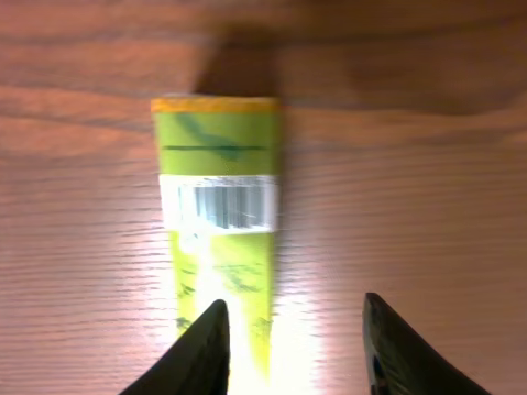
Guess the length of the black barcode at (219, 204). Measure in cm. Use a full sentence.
The longest side of the black barcode at (219, 204) is approximately 3.8cm.

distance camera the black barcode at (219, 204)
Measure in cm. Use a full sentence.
The estimated depth of the black barcode at (219, 204) from the camera is 11.9cm.

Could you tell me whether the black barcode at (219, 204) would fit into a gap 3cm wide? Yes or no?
yes

